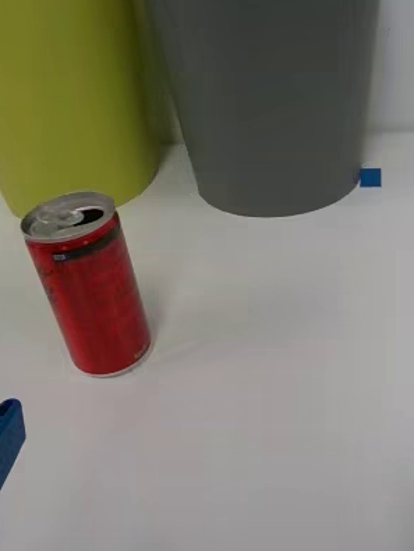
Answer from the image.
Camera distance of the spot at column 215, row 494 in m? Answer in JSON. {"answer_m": 0.265}
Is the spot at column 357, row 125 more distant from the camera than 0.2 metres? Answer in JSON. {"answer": true}
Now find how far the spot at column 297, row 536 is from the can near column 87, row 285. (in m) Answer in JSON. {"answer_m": 0.161}
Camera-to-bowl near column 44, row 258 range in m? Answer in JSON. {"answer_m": null}
